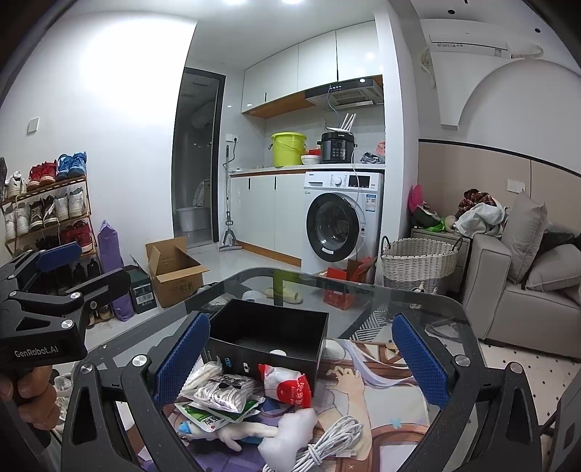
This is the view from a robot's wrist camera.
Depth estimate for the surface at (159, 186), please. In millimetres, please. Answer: 1311 mm
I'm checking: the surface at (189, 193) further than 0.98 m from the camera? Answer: yep
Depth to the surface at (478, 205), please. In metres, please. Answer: 1.147 m
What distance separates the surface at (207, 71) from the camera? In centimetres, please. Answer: 180.5 cm
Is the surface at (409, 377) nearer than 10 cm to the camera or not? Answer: nope
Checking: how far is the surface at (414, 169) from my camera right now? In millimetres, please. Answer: 1458 mm
